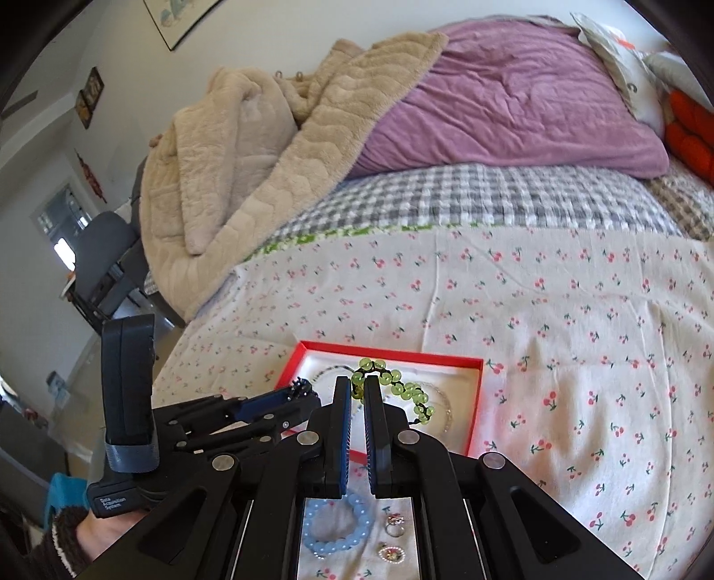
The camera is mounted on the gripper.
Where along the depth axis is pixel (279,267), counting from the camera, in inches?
18.3 inches
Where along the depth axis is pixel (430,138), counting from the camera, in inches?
18.0 inches
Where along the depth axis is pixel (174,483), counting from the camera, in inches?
3.5 inches
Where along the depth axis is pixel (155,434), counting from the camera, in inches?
3.9 inches
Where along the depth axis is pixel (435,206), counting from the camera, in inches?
14.5 inches
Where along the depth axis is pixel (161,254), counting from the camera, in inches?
27.3 inches
